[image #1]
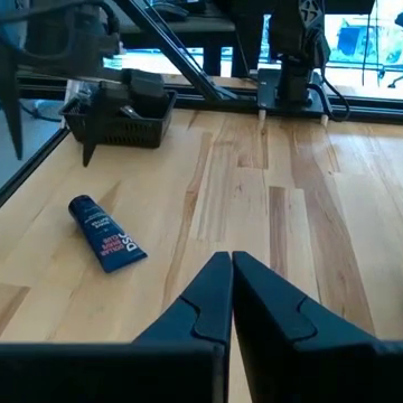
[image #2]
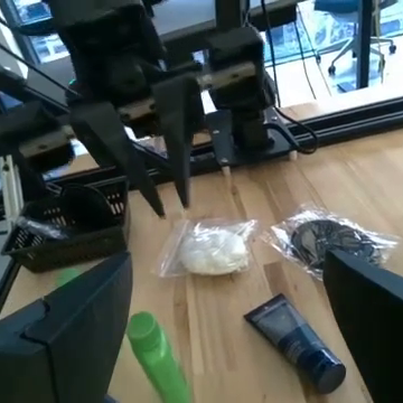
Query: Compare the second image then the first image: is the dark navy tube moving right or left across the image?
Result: Left
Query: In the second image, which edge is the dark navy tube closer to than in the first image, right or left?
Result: Right
